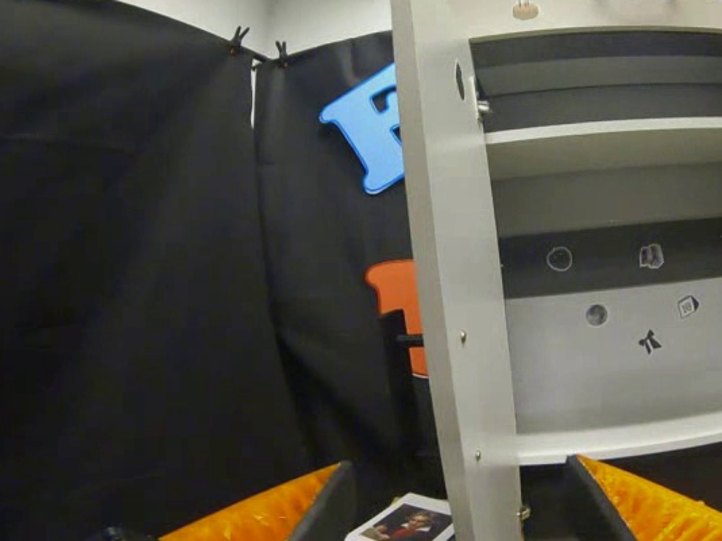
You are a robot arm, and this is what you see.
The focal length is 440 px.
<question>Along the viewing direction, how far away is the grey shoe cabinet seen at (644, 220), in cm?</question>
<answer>Its depth is about 55.8 centimetres.</answer>
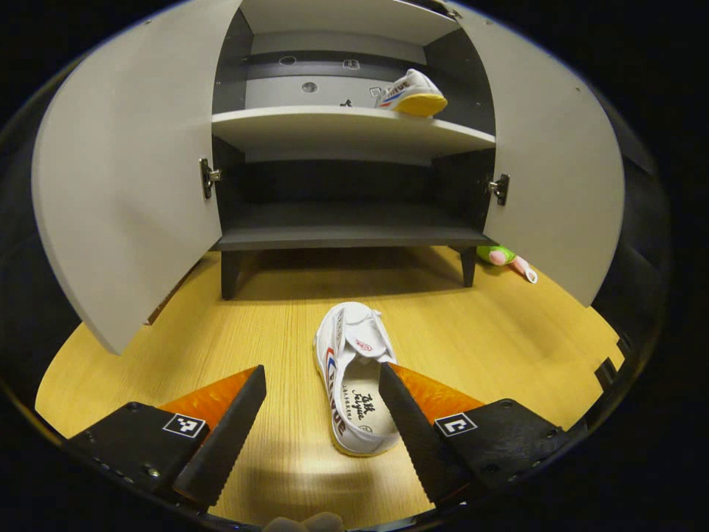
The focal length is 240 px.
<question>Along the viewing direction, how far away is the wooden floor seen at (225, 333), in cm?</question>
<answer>Its depth is about 29.6 centimetres.</answer>
